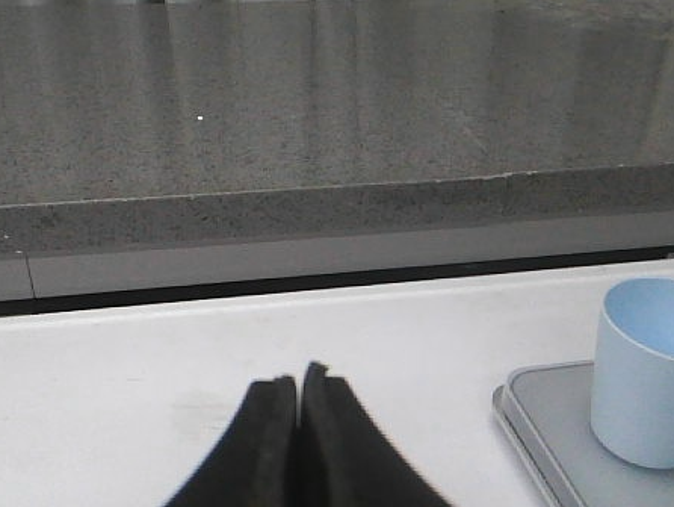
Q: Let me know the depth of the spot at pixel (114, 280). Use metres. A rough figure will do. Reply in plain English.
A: Measured from the camera, the spot at pixel (114, 280) is 0.57m away.
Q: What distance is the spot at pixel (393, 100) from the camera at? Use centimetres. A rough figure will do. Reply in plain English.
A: The depth of the spot at pixel (393, 100) is 73cm.
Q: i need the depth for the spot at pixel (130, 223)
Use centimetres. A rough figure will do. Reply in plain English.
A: Seen from the camera, the spot at pixel (130, 223) lies at a depth of 54cm.
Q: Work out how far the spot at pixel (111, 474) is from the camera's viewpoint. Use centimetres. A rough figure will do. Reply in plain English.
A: The camera is separated from the spot at pixel (111, 474) by 44cm.
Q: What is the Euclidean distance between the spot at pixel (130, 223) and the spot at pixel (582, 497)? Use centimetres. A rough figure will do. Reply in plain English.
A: Straight-line distance, the spot at pixel (130, 223) to the spot at pixel (582, 497): 35cm.
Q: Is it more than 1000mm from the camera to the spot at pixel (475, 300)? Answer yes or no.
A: No
